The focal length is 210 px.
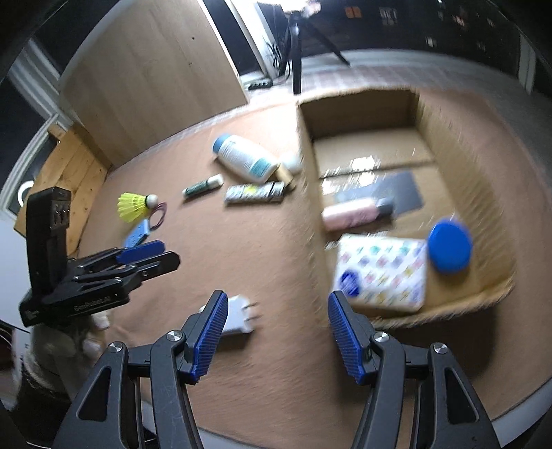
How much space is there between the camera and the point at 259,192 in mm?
253

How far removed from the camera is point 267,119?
0.337m

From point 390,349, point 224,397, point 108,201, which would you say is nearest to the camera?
point 390,349

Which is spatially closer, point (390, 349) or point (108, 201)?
point (390, 349)

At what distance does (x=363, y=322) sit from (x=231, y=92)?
0.480 meters

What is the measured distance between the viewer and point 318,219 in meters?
0.184

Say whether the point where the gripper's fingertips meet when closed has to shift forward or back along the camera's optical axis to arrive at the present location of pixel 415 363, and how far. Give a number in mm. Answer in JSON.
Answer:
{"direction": "back", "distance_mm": 69}

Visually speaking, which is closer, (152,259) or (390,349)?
(390,349)

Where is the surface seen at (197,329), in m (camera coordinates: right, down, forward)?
(-0.033, 0.038, 0.080)

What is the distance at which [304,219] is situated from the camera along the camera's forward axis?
229mm

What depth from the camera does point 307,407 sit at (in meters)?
0.148

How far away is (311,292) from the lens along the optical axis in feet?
0.637

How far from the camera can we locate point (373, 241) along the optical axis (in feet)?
0.519

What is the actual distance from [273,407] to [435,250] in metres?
0.204

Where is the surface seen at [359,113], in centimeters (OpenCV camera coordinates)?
(10.7, -16.6, 23.1)

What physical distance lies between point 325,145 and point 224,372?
11.65 inches

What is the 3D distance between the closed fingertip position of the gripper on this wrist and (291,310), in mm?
72

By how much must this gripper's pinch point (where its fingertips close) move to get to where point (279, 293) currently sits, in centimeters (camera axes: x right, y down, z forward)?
(0.1, 1.5, 7.5)

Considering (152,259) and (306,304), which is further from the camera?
(306,304)

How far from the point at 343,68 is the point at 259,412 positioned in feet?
2.066

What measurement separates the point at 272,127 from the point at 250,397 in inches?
14.67

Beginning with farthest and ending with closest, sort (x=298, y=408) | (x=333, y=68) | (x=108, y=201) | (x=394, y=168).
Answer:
(x=108, y=201) > (x=333, y=68) > (x=394, y=168) > (x=298, y=408)

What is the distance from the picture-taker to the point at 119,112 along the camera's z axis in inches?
15.31

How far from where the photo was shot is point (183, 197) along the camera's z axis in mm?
322

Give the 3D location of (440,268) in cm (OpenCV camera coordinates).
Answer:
(14.2, 2.5, 14.6)

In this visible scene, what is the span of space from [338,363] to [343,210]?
13.8 cm

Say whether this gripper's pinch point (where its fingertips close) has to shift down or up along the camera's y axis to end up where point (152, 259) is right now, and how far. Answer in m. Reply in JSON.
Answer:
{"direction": "up", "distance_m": 0.020}
